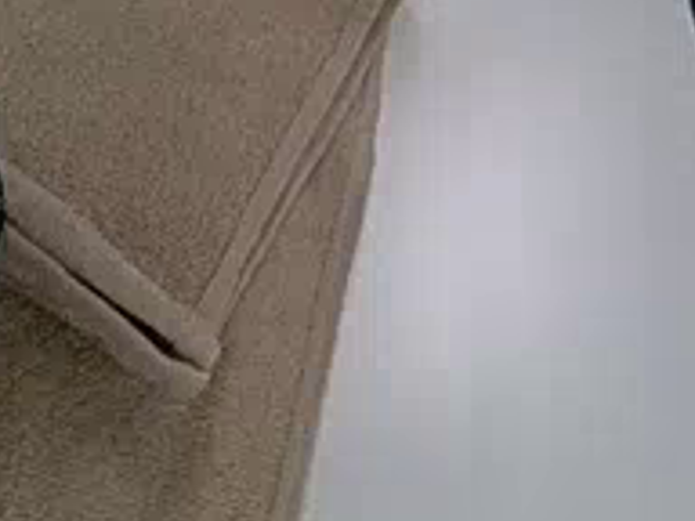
Give the range difference of the towel at (157,37) relative to the surface at (38,294).
=> 7.6 cm
What is the distance between the camera and the surface at (45,428)?
=> 20.9 cm
If you measured from the camera, would the surface at (34,284) or the surface at (602,298) be closer?
=> the surface at (34,284)
